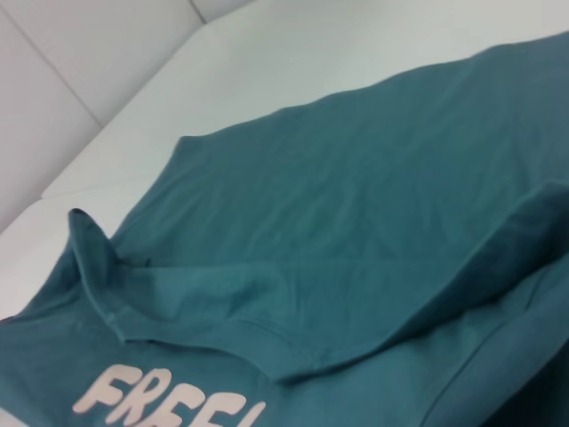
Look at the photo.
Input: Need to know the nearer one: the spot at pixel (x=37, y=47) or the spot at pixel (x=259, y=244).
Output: the spot at pixel (x=259, y=244)
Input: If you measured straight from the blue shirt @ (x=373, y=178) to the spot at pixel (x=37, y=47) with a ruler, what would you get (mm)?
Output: around 840 mm
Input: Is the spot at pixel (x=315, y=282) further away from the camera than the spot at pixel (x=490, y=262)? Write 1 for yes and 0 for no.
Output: 1
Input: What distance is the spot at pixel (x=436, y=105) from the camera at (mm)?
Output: around 475 mm
